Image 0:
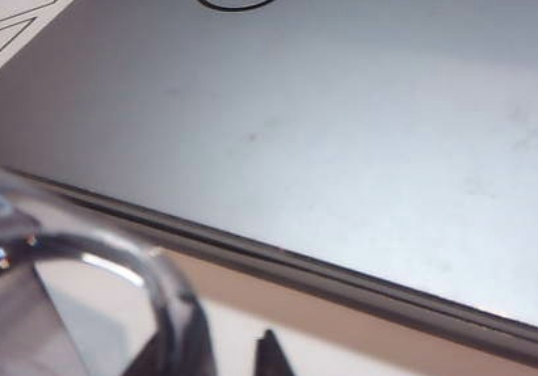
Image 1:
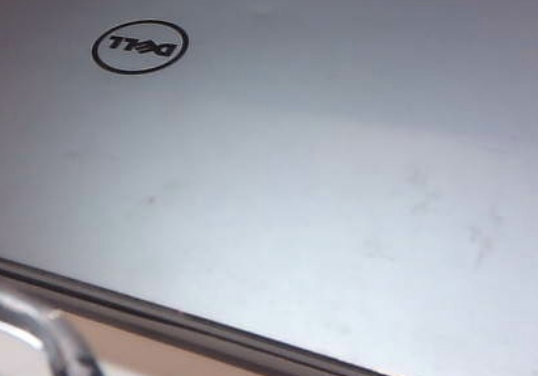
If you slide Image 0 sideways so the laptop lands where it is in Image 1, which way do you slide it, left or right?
left
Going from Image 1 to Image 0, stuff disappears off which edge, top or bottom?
top
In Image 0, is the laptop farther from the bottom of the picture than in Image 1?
yes
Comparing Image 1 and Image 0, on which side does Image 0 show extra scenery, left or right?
left
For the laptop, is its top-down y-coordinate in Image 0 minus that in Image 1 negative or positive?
negative
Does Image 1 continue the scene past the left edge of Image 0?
no
